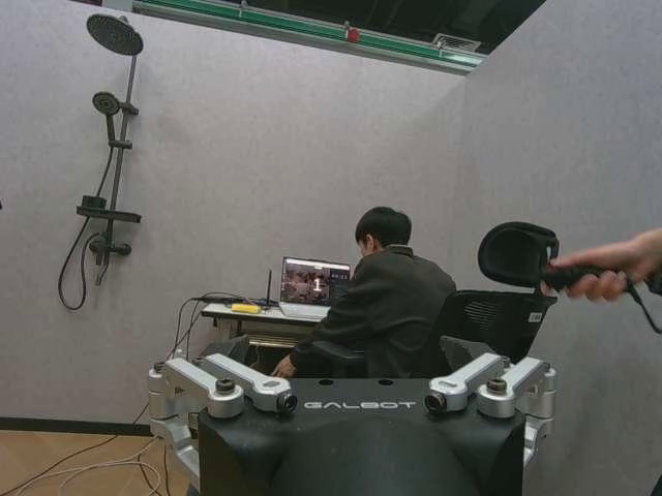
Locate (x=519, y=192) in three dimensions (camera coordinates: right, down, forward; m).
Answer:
(0.832, -0.251, 1.733)

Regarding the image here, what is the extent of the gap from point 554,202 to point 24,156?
8.012 ft

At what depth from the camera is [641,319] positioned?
3.619 ft

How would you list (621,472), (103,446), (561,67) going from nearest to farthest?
1. (621,472)
2. (561,67)
3. (103,446)

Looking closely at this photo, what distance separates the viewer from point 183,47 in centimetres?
214.3

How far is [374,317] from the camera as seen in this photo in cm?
126.0

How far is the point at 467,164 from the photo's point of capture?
223.6cm

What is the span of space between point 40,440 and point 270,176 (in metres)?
1.696

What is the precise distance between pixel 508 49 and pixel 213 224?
171.1 centimetres

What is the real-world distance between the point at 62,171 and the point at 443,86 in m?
2.121

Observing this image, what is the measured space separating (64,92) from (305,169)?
50.70 inches

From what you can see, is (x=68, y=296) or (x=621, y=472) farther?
(x=68, y=296)

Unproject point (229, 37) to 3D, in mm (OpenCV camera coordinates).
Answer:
(-522, -1149, 2164)

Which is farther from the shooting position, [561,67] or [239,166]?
[239,166]

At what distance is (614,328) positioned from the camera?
120.3 centimetres

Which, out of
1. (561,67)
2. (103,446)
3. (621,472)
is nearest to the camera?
(621,472)

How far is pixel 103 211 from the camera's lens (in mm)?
1942

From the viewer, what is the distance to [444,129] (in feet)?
7.711

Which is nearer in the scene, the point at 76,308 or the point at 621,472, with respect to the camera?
the point at 621,472

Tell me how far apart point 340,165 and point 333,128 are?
0.212 m

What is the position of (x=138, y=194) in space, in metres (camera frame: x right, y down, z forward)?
(-0.975, -0.292, 2.091)

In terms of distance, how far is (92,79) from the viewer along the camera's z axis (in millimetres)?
2072

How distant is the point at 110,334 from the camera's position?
2053 millimetres
